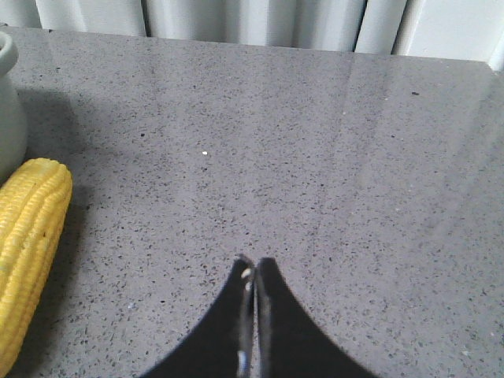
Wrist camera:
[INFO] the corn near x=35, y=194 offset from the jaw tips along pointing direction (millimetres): 137
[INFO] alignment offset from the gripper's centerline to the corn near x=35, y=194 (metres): left 0.142, then down 0.027
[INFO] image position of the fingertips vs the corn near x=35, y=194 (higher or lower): lower
